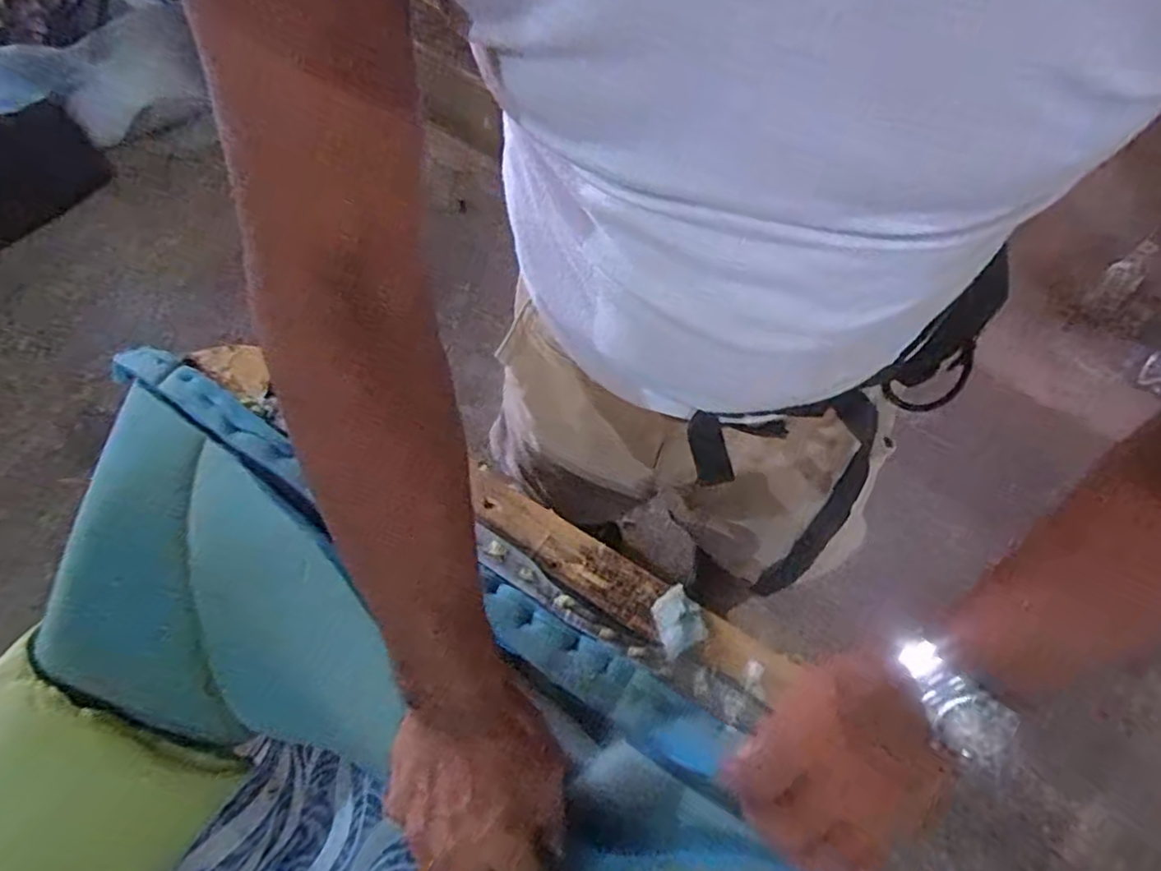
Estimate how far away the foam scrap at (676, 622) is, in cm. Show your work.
Endpoints: (665, 591), (692, 650)
True size ≈ 4.9 cm
Apparent size = √((692 - 665)² + (650 - 591)²) = 65 px
Focal length ≈ 640 px
Depth = focal length · true size / apparent size = 640 · 4.9 / 65 = 48.2 cm
